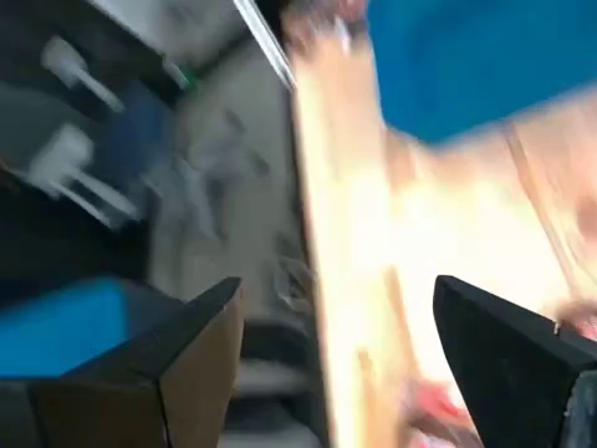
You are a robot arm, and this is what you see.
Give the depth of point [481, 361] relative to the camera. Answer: 8.1 centimetres
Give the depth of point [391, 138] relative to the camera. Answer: 42.7 centimetres
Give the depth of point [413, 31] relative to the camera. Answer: 44.7 centimetres
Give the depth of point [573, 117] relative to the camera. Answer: 31.2 centimetres
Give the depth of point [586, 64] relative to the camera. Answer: 27.5 centimetres
